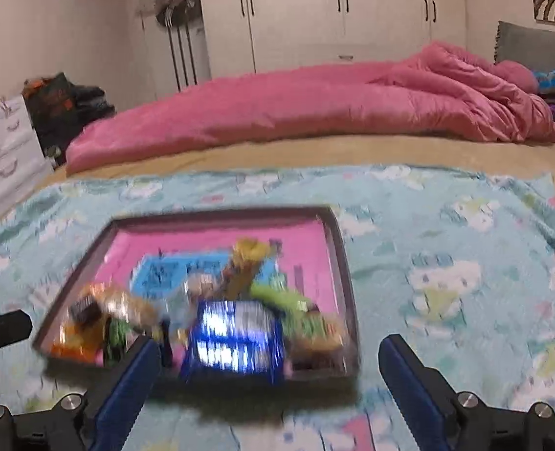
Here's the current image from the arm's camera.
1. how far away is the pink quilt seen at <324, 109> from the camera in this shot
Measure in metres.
The image puts the pink quilt seen at <324, 109> at a depth of 0.67 metres.
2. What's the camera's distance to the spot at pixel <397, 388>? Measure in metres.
The distance between the camera and the spot at pixel <397, 388> comes out to 0.08 metres.
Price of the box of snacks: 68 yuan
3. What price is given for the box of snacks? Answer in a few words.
68 yuan
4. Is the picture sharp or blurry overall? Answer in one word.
Blurry
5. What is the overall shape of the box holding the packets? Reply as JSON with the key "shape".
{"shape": "rectangular"}
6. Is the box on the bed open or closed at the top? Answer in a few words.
Open at the top
